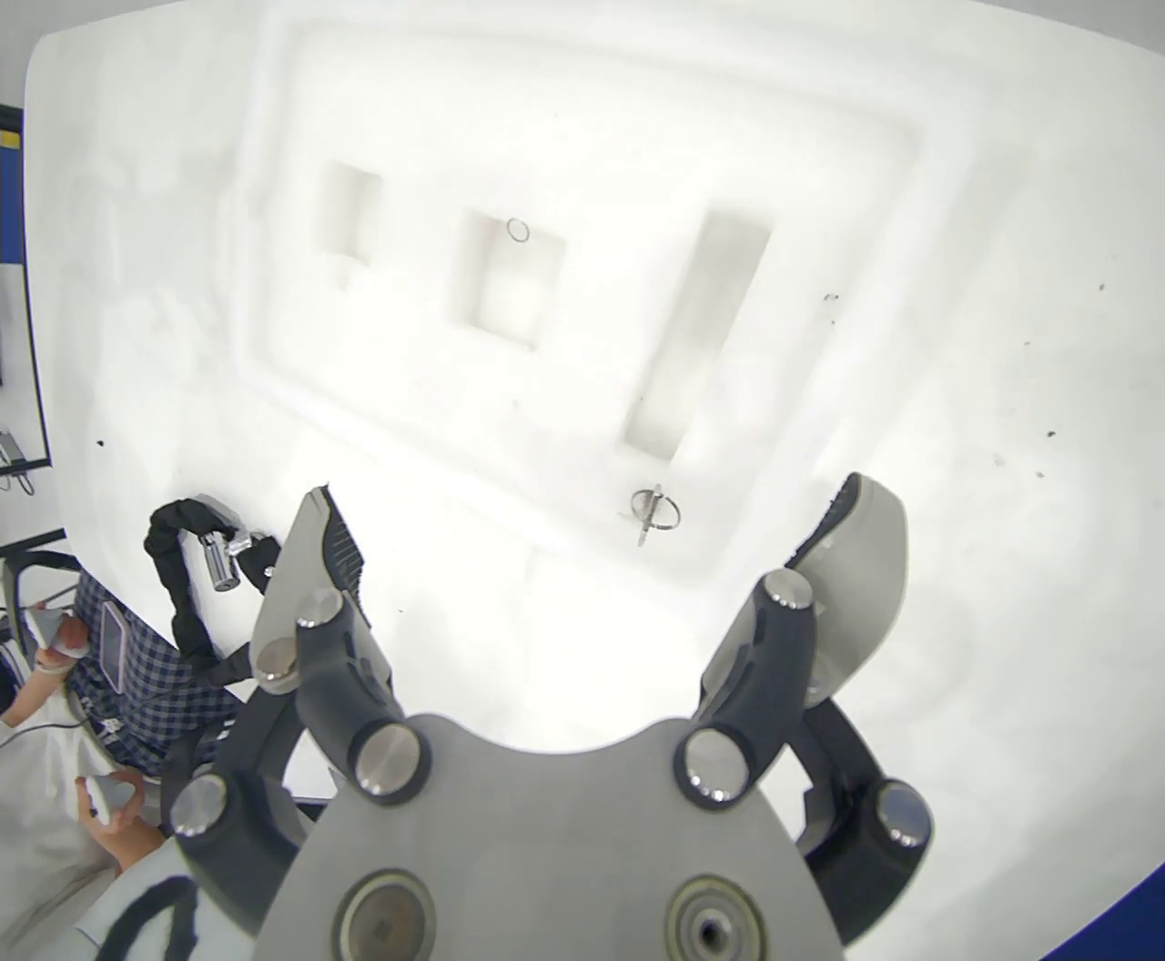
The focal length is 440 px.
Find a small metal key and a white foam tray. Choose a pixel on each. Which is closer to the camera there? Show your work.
Small metal key: pixel (656, 515), depth ≈ 18.9 cm
White foam tray: pixel (583, 129), depth ≈ 16.4 cm
Comparison: 16.4 < 18.9
Answer: white foam tray
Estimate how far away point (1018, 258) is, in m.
0.143
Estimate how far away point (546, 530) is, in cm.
23.3
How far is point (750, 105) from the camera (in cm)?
14.2
